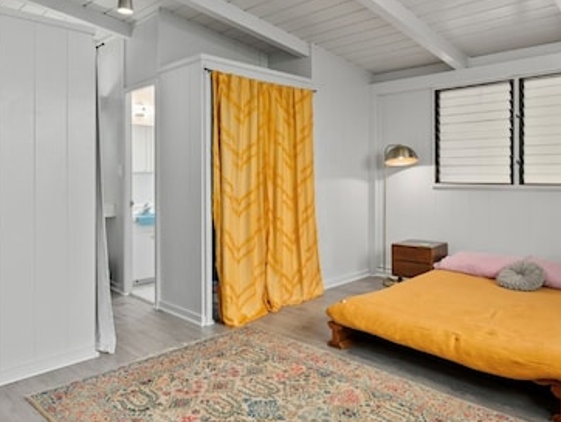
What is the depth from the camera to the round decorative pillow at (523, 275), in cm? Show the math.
Opposite edges: (495, 276), (545, 276)
Real size parallel to the image plane ≈ 40.5 cm
Size in the image = 545 - 495 = 50 px
Focal length ≈ 450 px
Distance from the camera = focal length * real size / size in the image = 450 * 40.5 / 50 = 364.5 cm
